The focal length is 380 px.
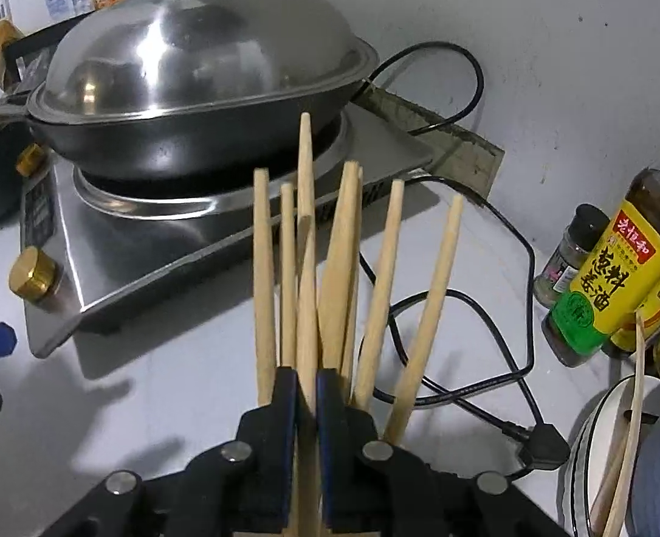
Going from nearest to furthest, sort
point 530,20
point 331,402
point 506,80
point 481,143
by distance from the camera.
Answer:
point 331,402 < point 530,20 < point 506,80 < point 481,143

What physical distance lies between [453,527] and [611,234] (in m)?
0.252

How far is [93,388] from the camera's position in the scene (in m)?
0.242

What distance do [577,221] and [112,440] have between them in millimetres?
415

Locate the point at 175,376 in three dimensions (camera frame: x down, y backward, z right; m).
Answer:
(0.083, -0.259, -0.118)

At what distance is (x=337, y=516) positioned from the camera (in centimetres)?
6.4

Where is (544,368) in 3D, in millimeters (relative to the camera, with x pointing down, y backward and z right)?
(86, -283, 192)

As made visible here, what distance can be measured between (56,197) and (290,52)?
0.832 feet

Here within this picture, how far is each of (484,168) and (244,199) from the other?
294mm

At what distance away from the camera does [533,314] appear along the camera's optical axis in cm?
32.0

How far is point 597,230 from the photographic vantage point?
0.840ft

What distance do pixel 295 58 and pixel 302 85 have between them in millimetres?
22

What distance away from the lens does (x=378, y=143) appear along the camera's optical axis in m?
0.349

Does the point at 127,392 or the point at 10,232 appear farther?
the point at 10,232

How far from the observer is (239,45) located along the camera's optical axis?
0.691 feet

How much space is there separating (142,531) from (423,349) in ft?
0.350

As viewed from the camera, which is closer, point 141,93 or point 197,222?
point 141,93

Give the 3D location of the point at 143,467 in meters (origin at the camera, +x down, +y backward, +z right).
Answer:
(0.138, -0.208, -0.127)

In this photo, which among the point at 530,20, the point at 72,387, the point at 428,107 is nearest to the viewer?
the point at 72,387

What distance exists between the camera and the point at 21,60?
0.541 metres

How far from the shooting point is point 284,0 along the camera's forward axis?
23.3 centimetres

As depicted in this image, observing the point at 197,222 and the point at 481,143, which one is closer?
the point at 197,222

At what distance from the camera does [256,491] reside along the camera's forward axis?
68 millimetres
